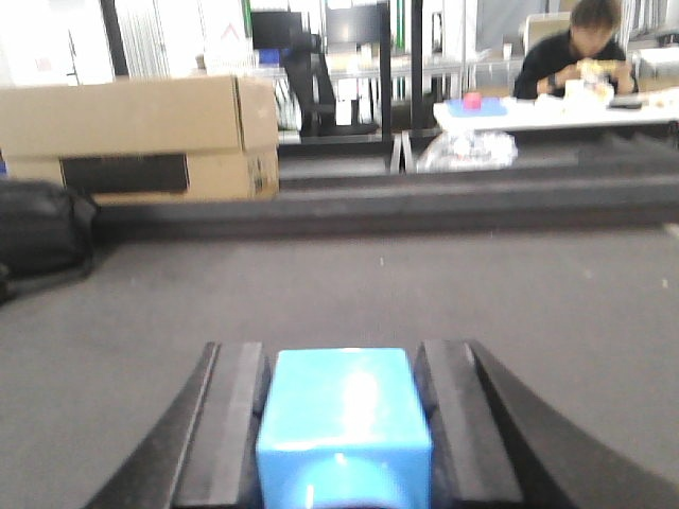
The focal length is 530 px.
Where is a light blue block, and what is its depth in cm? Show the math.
Location: (345, 415)
Edge pixels: (259, 428), (429, 428)
Apparent size = 429 − 259 = 170 px
Physical size ≈ 2.7 cm
Depth = focal length × physical size ÷ apparent size = 530 × 2.7 ÷ 170 = 8.4 cm
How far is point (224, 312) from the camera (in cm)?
71.8
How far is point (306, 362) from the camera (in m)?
0.105
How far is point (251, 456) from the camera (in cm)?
8.1
